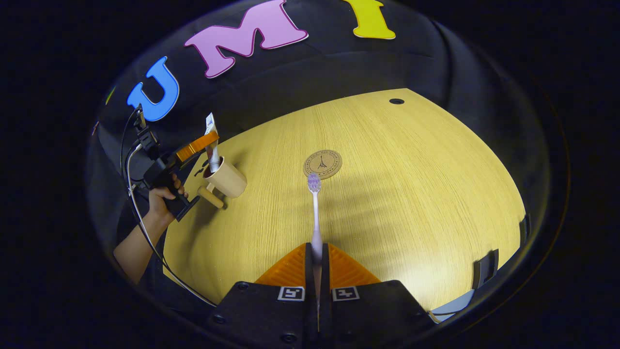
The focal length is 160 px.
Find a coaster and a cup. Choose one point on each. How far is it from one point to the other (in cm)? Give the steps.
Coaster: at (322, 164), depth ≈ 35.0 cm
Cup: at (226, 178), depth ≈ 33.7 cm
Offset across the image ≈ 23.3 cm
Depth offset = 35.0 − 33.7 = 1.3 cm
Straight-line distance = √(offset across the image² + depth offset²) = √(23.3² + 1.3²) = 23.3 cm
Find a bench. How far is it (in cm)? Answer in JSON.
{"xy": [416, 194], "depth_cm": 22.4}
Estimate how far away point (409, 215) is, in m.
0.208
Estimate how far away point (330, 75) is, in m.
0.435
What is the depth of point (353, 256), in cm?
20.2
